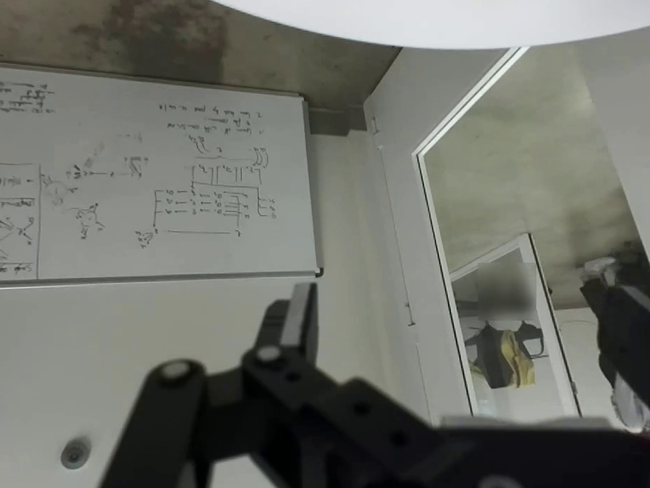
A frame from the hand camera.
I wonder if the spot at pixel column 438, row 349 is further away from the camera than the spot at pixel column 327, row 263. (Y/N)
N.
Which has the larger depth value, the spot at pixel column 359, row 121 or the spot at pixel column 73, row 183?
That's the spot at pixel column 359, row 121.
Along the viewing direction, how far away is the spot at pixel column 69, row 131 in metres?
Somewhere near 1.45m.
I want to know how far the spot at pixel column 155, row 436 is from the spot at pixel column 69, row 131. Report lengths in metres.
It's about 1.55m.
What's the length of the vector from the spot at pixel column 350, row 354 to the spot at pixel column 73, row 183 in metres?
They're about 0.88m apart.
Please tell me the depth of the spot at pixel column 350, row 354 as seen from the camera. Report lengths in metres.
About 1.48m.
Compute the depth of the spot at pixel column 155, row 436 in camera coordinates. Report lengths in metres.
I'd say 0.09m.
